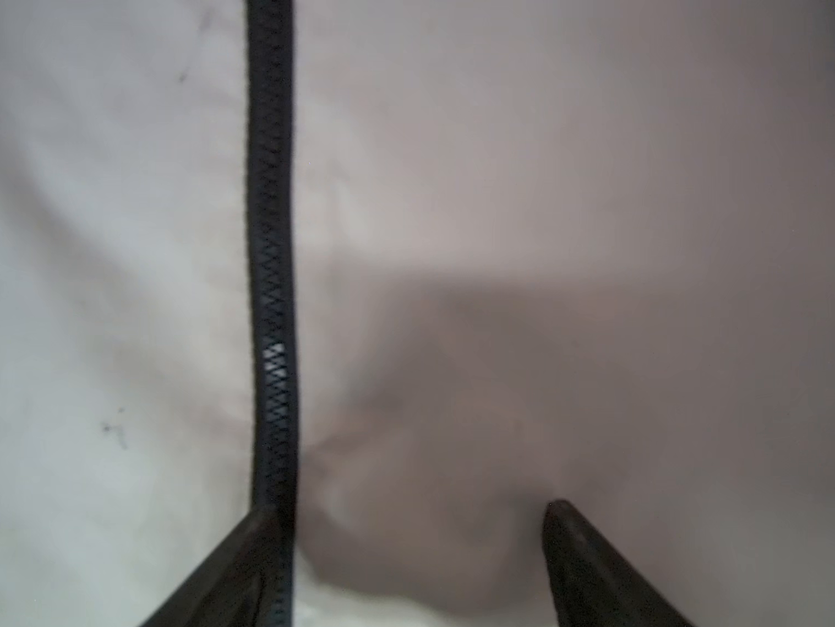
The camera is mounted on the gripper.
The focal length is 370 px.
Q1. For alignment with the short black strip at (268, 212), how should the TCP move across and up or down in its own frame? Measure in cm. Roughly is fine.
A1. left by 4 cm / up by 7 cm

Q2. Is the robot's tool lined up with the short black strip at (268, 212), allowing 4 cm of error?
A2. no

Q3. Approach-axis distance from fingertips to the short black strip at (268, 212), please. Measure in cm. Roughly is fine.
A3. 3 cm

